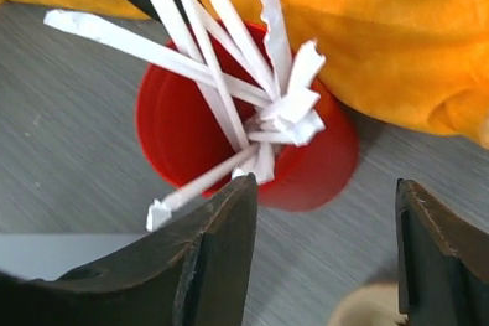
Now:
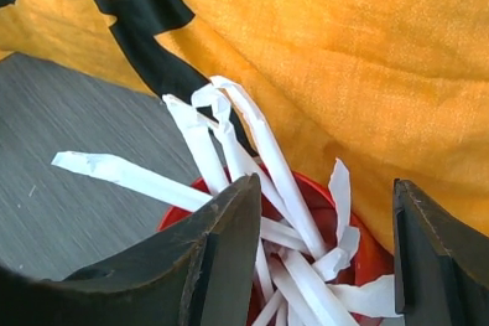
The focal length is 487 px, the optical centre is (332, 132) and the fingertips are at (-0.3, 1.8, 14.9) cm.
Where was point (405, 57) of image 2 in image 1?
out of view
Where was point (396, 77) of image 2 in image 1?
out of view
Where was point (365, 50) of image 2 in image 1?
out of view
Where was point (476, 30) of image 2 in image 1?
out of view
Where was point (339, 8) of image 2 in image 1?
out of view
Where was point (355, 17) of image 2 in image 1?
out of view
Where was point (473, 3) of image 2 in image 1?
out of view
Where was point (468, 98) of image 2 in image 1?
out of view
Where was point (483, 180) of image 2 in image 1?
[411, 22]
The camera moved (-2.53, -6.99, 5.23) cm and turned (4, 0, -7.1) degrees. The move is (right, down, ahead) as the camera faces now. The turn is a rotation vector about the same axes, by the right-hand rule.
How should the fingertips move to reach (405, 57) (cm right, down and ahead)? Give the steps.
In image 1: out of view, so can't triangulate
Estimated depth: about 22.5 cm
Right of the camera = (x - centre x) * depth / focal length = (405 - 332) * 22.5 / 487 = 3.4 cm
Down from the camera = (y - centre y) * depth / focal length = (57 - 132) * 22.5 / 487 = -3.5 cm
Offset = (right, down, depth) - fingertips = (3.4, -3.5, 22.5) - (-0.3, 1.8, 14.9) = (3.7, -5.3, 7.6) cm
Between the fingers? no
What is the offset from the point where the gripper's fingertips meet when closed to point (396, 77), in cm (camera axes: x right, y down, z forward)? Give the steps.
In image 1: out of view, so can't triangulate
Estimated depth: about 23.4 cm
Right of the camera = (x - centre x) * depth / focal length = (396 - 332) * 23.4 / 487 = 3.1 cm
Down from the camera = (y - centre y) * depth / focal length = (77 - 132) * 23.4 / 487 = -2.6 cm
Offset = (right, down, depth) - fingertips = (3.1, -2.6, 23.4) - (-0.3, 1.8, 14.9) = (3.4, -4.4, 8.5) cm
Between the fingers? no
